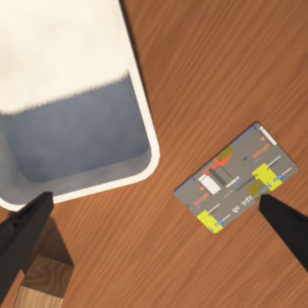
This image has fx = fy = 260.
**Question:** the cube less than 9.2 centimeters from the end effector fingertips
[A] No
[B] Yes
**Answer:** A

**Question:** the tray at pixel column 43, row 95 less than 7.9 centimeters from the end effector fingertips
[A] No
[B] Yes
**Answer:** A

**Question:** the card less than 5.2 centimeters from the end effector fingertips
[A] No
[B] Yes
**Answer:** A

